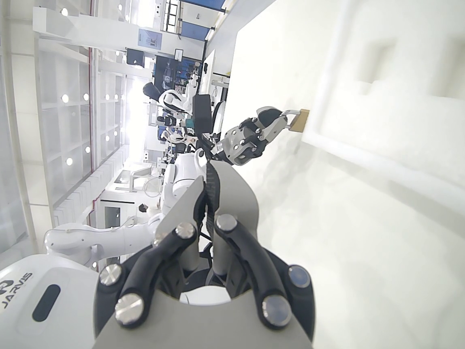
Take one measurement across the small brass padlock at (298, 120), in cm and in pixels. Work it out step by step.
Actual span ≈ 4.0 cm
Endpoints: (295, 131), (303, 109)
Span in the image = √((303 − 295)² + (131 − 109)²) = 23 px
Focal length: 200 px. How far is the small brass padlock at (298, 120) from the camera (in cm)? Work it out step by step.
Depth = focal length × actual span ÷ span in the image = 200 × 4.0 ÷ 23 = 34.8 cm
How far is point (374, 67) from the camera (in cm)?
20.5
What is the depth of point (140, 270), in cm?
7.0
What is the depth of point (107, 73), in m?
5.419
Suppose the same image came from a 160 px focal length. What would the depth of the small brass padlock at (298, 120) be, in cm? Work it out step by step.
Depth = focal length × actual span ÷ span in the image = 160 × 4.0 ÷ 23 = 27.8 cm
